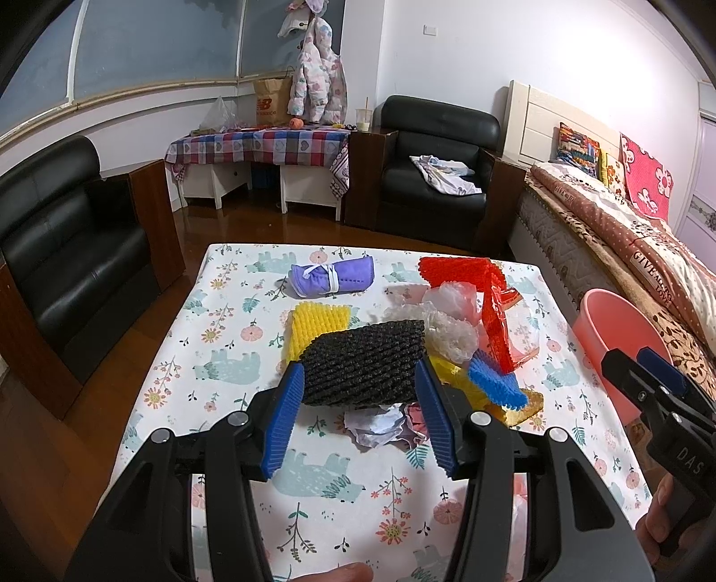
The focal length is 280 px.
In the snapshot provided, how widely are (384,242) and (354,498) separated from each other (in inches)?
52.78

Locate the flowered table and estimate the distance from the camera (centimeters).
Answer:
(215, 358), 23.5 centimeters

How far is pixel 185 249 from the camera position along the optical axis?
1275 millimetres

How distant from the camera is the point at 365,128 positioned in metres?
1.227

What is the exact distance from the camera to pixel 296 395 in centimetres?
10.6

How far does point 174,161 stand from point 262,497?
2045 millimetres

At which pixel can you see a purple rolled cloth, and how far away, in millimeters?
(331, 278), 308 millimeters

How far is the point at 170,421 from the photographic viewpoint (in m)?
0.175

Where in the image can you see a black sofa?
[67, 251]

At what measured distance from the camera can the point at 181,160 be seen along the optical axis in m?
1.422

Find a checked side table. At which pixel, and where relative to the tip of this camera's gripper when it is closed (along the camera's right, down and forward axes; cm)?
[255, 143], offset (-58.8, -89.6, 119.1)

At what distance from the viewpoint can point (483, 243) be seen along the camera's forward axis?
4.444ft

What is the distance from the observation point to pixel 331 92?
4.809ft

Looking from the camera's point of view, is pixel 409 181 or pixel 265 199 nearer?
pixel 409 181

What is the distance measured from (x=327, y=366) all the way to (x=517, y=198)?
138.6 centimetres

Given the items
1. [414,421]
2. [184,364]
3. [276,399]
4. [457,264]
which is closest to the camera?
[276,399]

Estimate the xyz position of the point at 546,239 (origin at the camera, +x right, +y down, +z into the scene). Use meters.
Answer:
(0.765, -0.227, 0.920)

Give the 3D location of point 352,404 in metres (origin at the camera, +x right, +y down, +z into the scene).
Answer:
(-0.005, 0.074, 0.177)

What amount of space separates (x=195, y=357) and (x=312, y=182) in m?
1.417

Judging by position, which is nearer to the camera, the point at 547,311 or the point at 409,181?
the point at 547,311

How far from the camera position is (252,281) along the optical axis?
1.068 feet
